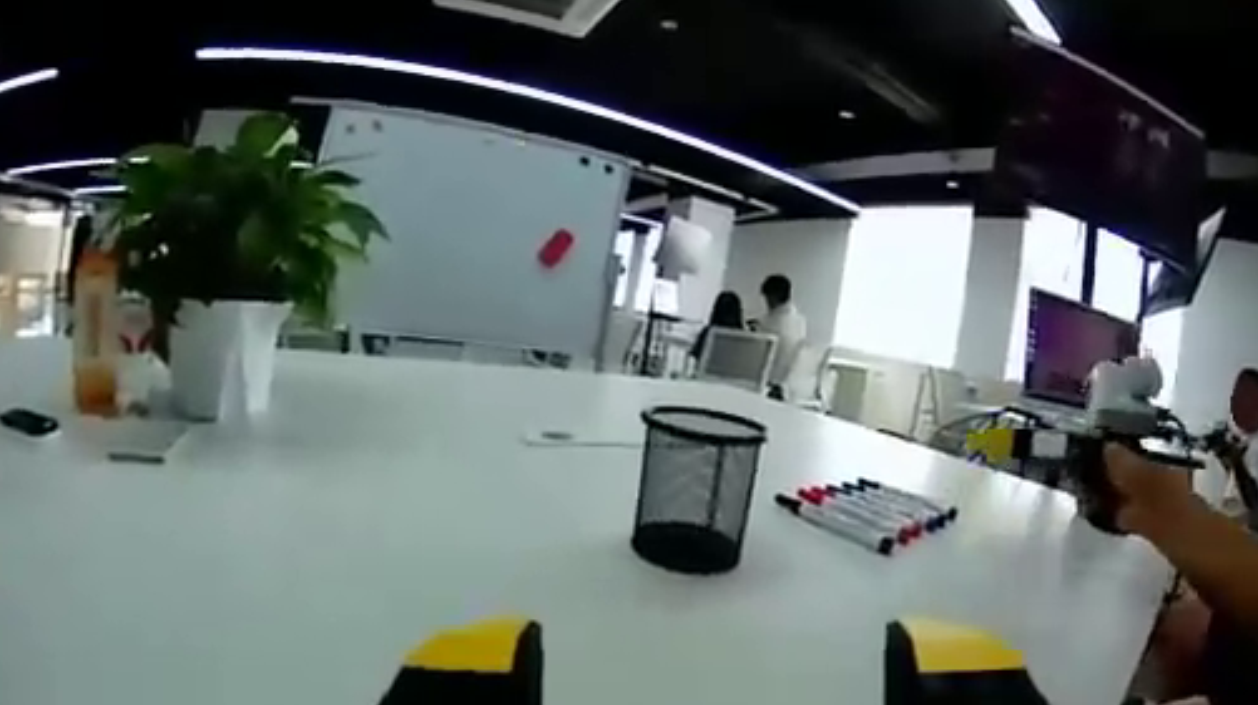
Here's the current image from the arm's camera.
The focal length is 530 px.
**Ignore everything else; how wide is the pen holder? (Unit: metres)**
Close to 0.076 m.

